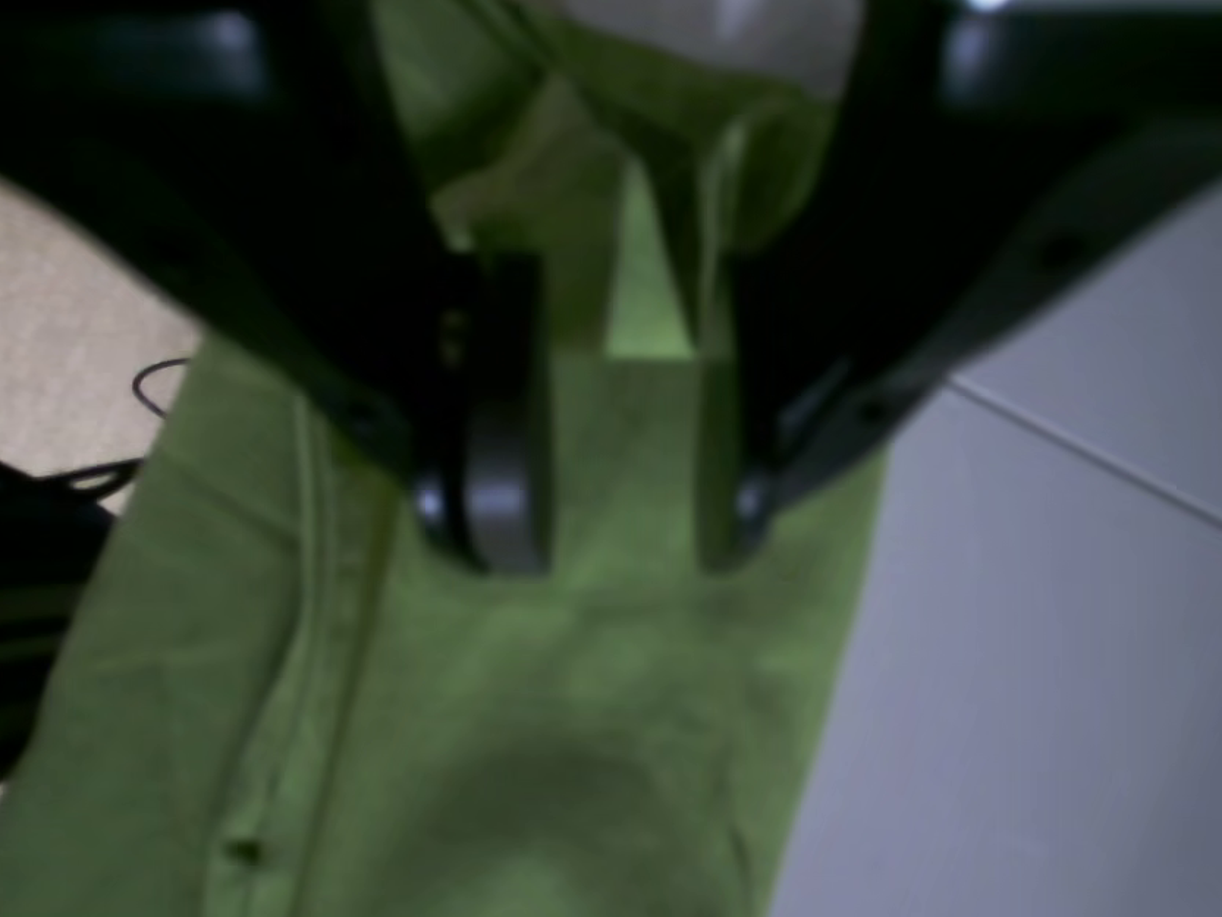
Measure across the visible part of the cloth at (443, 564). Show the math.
Actual span ≈ 13.8 cm
Edge pixels: (154, 452), (824, 712)
Span in pixels = √((824 − 154)² + (712 − 452)²) = 719 px
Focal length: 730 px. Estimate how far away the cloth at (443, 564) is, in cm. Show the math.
Depth = focal length × actual span / span in pixels = 730 × 13.8 / 719 = 14.0 cm
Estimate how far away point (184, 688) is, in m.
0.143
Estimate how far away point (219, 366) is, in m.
0.147
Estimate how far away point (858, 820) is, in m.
0.147
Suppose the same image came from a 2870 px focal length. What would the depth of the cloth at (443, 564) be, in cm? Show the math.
Depth = focal length × actual span / span in pixels = 2870 × 13.8 / 719 = 55.1 cm
